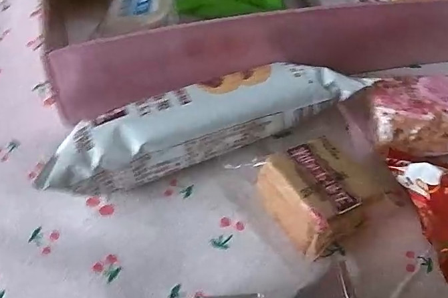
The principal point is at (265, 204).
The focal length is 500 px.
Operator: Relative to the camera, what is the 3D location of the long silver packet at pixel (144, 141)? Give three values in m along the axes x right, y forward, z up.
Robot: (-0.042, 0.181, 0.022)
